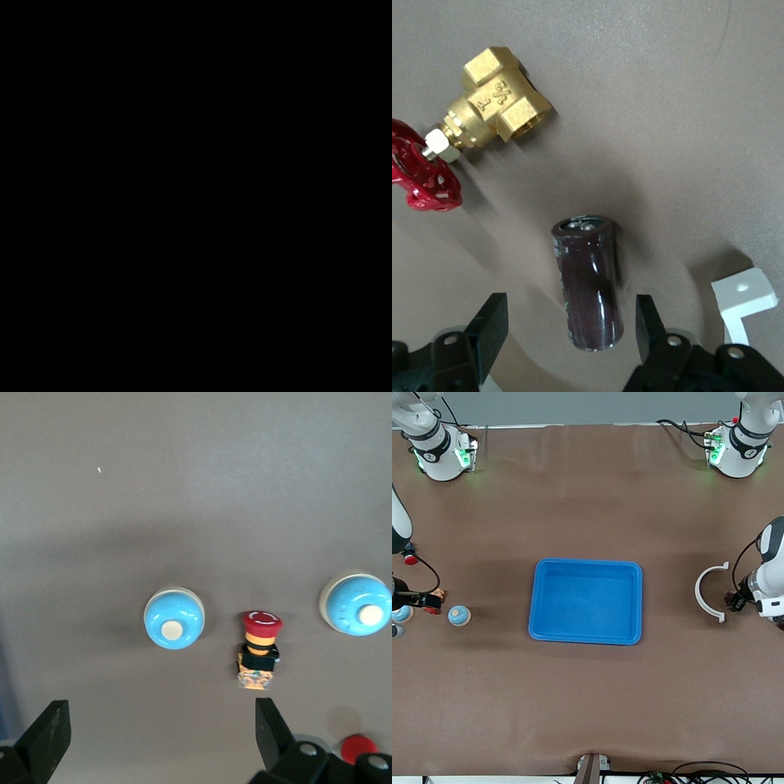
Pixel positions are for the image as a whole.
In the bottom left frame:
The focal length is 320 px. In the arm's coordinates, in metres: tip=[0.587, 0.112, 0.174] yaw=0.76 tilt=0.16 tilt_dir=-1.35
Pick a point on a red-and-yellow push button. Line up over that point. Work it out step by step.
Red-and-yellow push button: at (260, 642)
Spot straight below the gripper: (182, 613)
Offset right in the image ≈ 0.075 m
Offset up in the image ≈ -0.030 m
Image right, in the arm's axes = (cos(yaw), sin(yaw)) = (cos(0.76), sin(0.76)) = (0.725, 0.689)
Image up, in the arm's axes = (-sin(yaw), cos(yaw)) = (-0.689, 0.725)
Move = offset right × image right + offset up × image up = 0.075 × (0.725, 0.689) + (-0.030) × (-0.689, 0.725) = (0.075, 0.030) m
Target = tip + move = (0.587, 0.112) + (0.075, 0.030) = (0.662, 0.142) m
Length of the move = √(0.075² + 0.030²) = 0.081 m
Lined up to begin with (within 0.02 m)? 0.081 ≥ 0.02, so no
